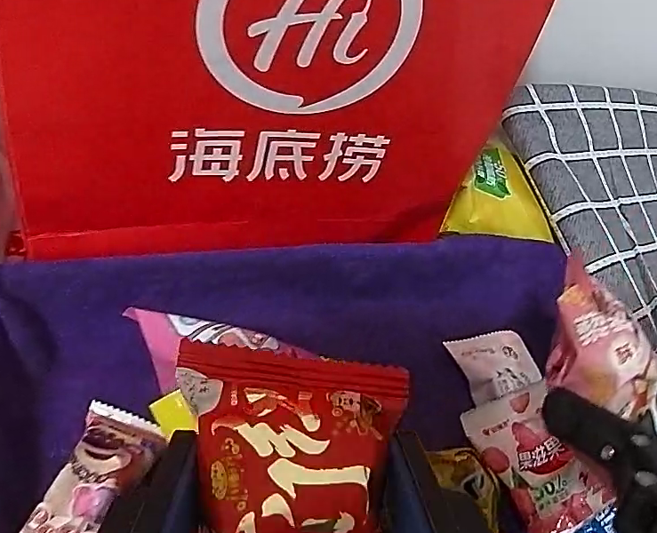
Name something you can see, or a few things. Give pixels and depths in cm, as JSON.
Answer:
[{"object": "red snack packet", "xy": [293, 463], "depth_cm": 9.8}, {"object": "purple cloth", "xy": [91, 312], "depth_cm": 22.9}, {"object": "red Hi paper bag", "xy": [303, 1], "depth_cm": 17.3}]

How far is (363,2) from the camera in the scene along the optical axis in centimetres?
18.0

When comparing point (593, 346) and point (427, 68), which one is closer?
point (593, 346)

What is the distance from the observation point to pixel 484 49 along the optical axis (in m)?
0.21

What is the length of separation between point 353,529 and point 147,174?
165 millimetres

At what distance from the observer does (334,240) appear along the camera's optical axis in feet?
0.91

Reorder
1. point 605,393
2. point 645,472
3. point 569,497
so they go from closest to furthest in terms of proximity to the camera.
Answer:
point 645,472, point 605,393, point 569,497

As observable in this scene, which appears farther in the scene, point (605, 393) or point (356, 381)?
point (605, 393)

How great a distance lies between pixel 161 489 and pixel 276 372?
33mm

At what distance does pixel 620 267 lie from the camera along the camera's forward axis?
0.32m

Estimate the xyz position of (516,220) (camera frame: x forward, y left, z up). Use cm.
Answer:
(32.9, -11.8, 3.0)

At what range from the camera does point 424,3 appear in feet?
0.62

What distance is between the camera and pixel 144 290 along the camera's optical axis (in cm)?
24.0

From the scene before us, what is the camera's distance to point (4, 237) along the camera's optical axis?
24.1cm

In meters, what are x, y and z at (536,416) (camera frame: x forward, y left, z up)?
(0.239, -0.099, -0.069)

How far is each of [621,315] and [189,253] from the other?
0.613ft

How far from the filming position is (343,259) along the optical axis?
0.900 feet

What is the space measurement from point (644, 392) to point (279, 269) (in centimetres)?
17.2
